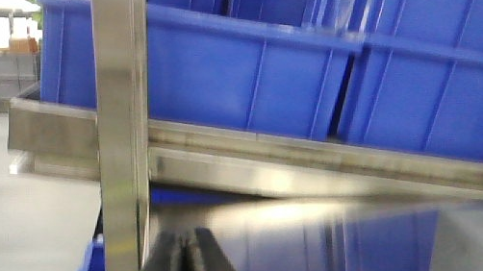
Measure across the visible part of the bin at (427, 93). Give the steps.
Physical span ≈ 16.3 cm
Opposite edges: (419, 151), (434, 45)
Span in pixels = √((434 − 419)² + (151 − 45)²) = 107 px
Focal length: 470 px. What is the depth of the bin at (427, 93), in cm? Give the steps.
Distance from the camera = focal length × physical span ÷ span in pixels = 470 × 16.3 ÷ 107 = 71.6 cm
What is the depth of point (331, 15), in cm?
91.3
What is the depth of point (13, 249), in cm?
216.1
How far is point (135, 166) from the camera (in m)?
0.623
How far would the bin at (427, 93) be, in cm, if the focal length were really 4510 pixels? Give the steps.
Distance from the camera = focal length × physical span ÷ span in pixels = 4510 × 16.3 ÷ 107 = 687.0 cm
